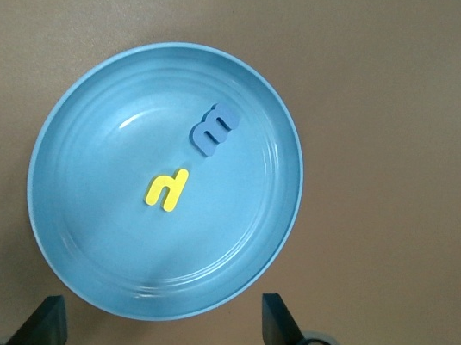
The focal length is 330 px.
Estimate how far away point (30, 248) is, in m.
0.232
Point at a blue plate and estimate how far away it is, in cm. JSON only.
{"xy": [82, 254], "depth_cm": 23.4}
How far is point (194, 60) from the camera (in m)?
0.225
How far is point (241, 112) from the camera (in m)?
0.251
